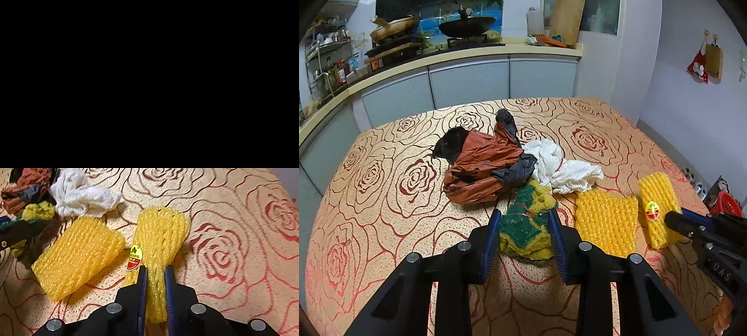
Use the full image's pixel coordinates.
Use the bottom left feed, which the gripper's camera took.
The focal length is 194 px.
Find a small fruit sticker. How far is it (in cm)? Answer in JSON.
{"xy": [136, 257], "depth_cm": 13.5}
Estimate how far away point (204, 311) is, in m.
0.08
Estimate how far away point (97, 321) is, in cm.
6.9
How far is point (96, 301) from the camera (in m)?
0.14
